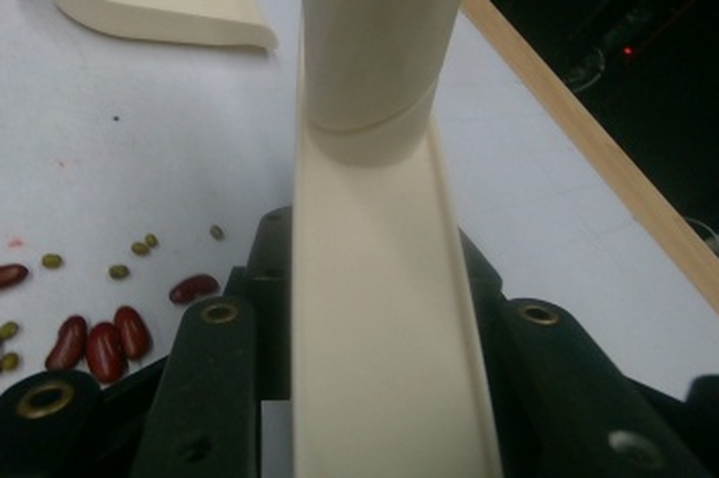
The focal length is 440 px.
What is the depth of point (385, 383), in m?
0.069
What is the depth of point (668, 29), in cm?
142.1
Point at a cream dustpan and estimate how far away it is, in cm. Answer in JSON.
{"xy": [190, 15], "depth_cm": 19.4}
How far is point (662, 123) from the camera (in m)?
1.403
